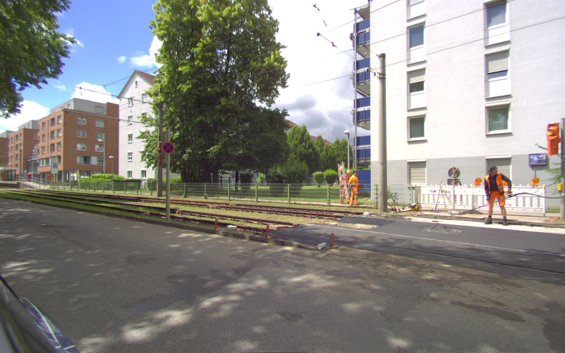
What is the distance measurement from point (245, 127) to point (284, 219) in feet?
44.1

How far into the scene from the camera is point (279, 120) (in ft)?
81.8

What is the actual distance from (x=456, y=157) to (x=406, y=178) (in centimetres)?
292

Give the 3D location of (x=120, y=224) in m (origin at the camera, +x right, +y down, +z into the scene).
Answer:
(-4.95, 1.48, 9.23)

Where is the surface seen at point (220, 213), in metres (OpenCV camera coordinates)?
(-2.71, 1.71, 13.70)

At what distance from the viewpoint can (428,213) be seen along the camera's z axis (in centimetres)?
1121

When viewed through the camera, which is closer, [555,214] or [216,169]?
[555,214]

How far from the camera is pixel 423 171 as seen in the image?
698 inches

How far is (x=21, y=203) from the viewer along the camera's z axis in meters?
17.9

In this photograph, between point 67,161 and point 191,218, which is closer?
point 191,218

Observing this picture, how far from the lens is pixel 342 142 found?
3071 inches

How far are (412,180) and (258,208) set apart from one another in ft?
33.6

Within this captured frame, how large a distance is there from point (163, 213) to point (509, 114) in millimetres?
17611

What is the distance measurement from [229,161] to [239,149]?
4.28 feet

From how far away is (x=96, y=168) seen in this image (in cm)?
6599

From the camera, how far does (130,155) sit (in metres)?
45.1

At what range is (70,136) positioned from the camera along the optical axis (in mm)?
62120

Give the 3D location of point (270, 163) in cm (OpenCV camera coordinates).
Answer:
(-73, -111, 2679)

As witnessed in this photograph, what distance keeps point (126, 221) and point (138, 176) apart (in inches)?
1466

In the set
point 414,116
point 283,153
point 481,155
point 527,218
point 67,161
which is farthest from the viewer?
point 67,161

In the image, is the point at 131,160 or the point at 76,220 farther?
the point at 131,160

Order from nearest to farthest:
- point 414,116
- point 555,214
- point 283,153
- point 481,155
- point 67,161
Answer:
point 555,214, point 481,155, point 414,116, point 283,153, point 67,161

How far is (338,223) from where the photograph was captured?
1020cm
